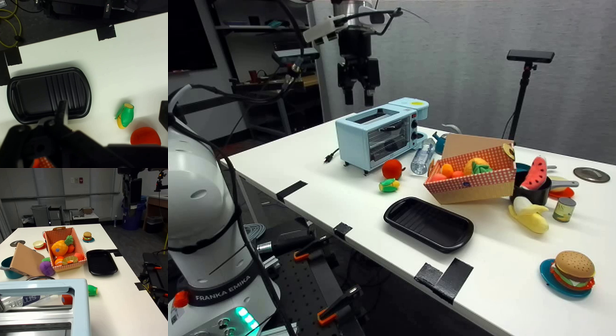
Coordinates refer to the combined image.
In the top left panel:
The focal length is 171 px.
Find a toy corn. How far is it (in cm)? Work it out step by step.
Location: (125, 115)
Edge pixels: (117, 125), (132, 105)
Apparent span = √((132 - 117)² + (125 - 105)²) = 25 px
Physical span ≈ 7.2 cm
Distance from the camera = focal length × physical span / apparent span = 171 × 7.2 / 25 = 49.2 cm
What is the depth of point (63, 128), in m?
0.11
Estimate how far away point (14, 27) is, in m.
1.32
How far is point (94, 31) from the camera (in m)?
0.49
